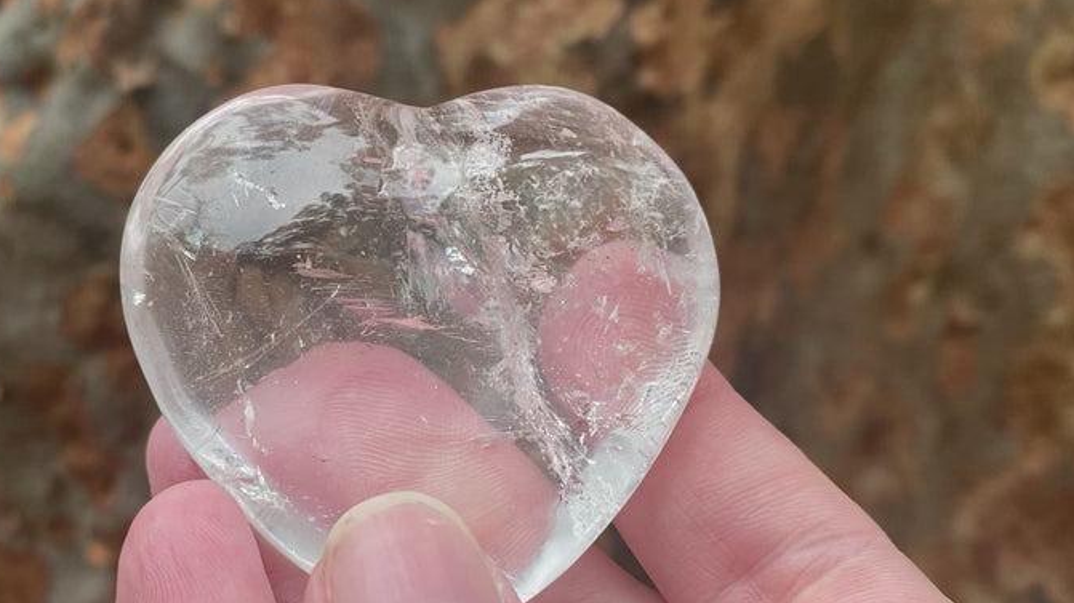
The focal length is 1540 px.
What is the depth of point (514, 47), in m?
0.173
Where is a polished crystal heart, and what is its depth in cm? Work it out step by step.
Pixel: (420, 312)
Opposite edges: (122, 279), (708, 341)
Size in pixels = sqrt((708 - 122)**2 + (341 - 279)**2) = 589 px
Actual size ~ 5.5 cm
Distance = focal length * actual size / size in pixels = 1540 * 5.5 / 589 = 14.4 cm
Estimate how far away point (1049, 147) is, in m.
0.173
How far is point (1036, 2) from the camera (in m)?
0.172
